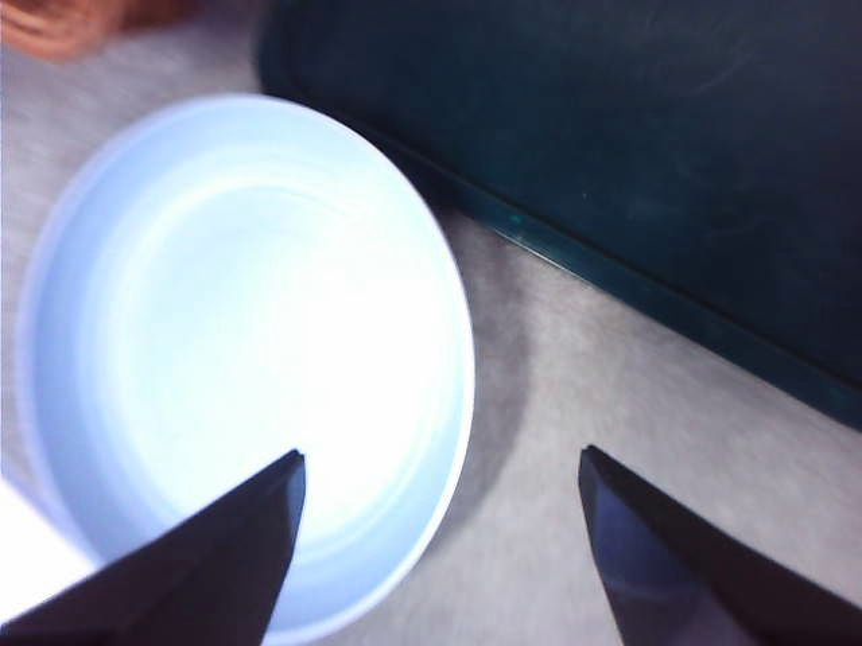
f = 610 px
> Looking at this frame, how far are the fingertips from the plate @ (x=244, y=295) in cm?
16.0 cm away.
